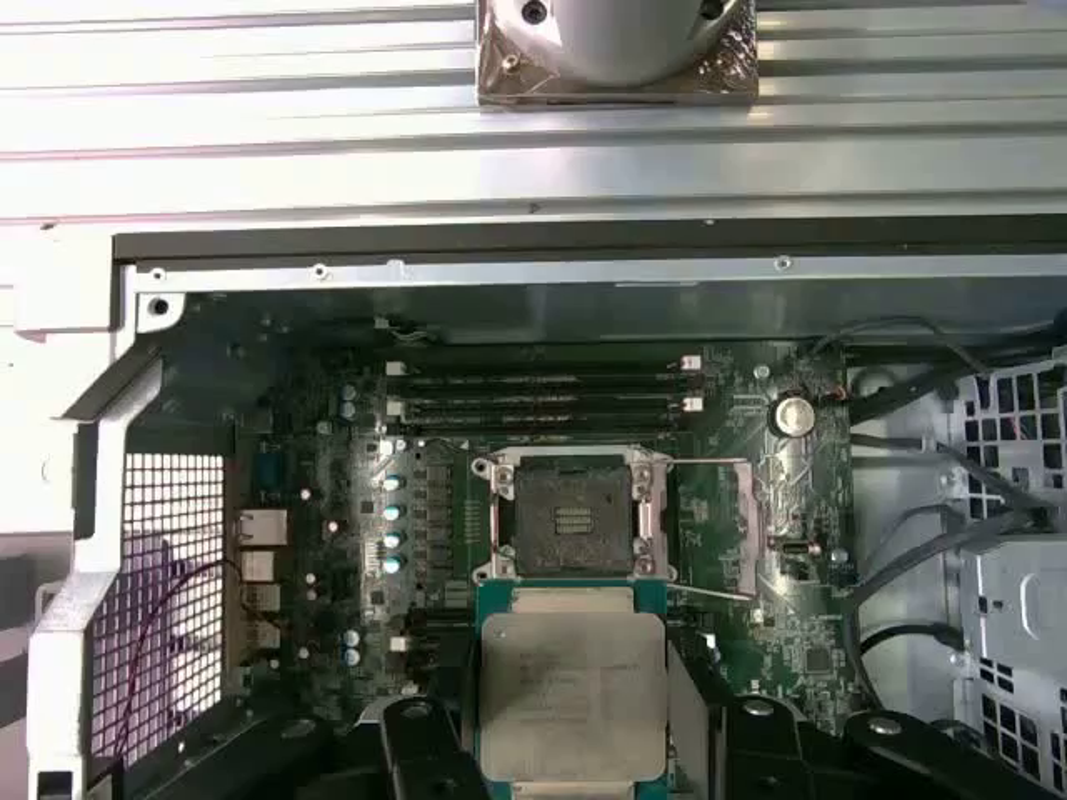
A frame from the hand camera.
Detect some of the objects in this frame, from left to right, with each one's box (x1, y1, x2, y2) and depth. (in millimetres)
- perforated metal bracket: [27, 363, 162, 797]; 192 mm
- green computer motherboard: [247, 342, 859, 732]; 342 mm
- black cable: [842, 513, 1030, 708]; 264 mm
- black cable: [845, 337, 1057, 375]; 353 mm
- black cable: [849, 343, 1054, 427]; 348 mm
- black cable: [850, 433, 1054, 510]; 300 mm
- black cable: [860, 622, 965, 655]; 334 mm
- black cable: [860, 503, 964, 575]; 343 mm
- black cable: [930, 718, 1002, 760]; 336 mm

